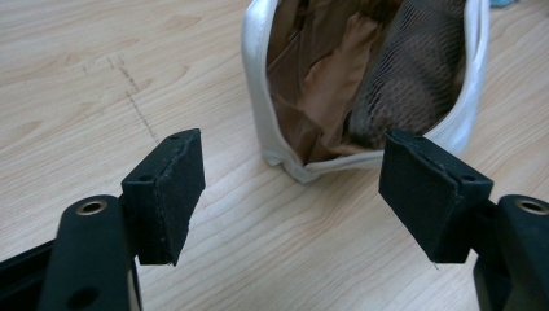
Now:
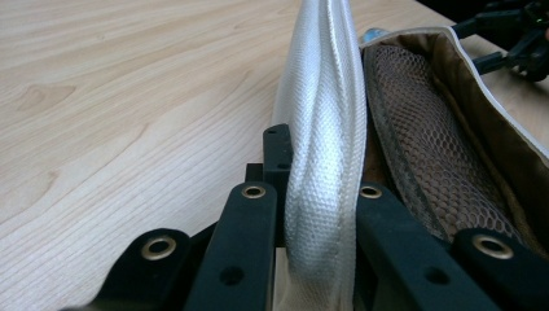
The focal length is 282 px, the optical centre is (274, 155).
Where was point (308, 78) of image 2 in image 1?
out of view
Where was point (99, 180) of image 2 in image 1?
[215, 73]
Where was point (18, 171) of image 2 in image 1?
[167, 63]
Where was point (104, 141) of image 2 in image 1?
[219, 51]
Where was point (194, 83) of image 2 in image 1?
hidden
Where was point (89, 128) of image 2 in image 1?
[210, 43]
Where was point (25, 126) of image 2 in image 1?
[171, 38]
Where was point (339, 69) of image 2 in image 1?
out of view
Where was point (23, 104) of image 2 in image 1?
[170, 25]
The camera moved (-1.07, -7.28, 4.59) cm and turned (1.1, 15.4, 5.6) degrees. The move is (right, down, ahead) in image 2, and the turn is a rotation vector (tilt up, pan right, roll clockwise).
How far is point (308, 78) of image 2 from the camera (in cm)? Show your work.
In image 1: out of view, so can't triangulate
Estimated depth ≈ 10.2 cm
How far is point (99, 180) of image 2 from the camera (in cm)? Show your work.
In image 1: (215, 73)
Lens distortion: small
With the camera's turn undone = (215, 73) rotated by (-1.1, -15.4, -5.6) degrees = (121, 81)
Shift in y = 81 - 180 = -99 px
Pixels from centre = 81 - 155 = -74 px
Depth = (focal length · move down - pixels from centre · move ahead) / shift = (282 · (-7.28) - (-74) · 4.59) / (-99) = (-2052.96 - (-339.66)) / (-99) = -1713.3 / (-99) = 17.3 cm
